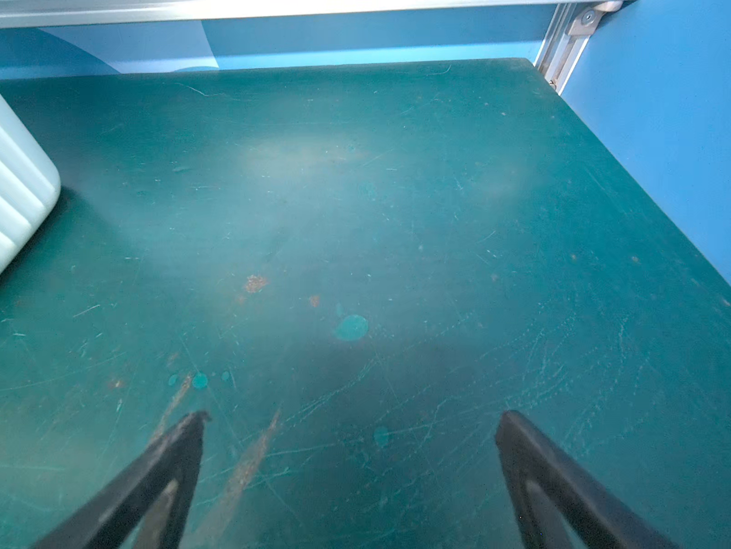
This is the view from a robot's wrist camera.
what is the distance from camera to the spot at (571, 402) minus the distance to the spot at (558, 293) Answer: about -3.3 cm
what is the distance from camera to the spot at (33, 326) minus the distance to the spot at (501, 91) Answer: about -16.1 cm
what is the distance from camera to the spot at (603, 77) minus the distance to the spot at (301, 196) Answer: about 9.7 cm
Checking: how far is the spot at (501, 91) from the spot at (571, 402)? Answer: about 30.0 cm
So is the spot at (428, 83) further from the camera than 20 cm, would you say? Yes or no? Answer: yes
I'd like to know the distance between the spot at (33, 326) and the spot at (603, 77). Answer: about 53.2 cm
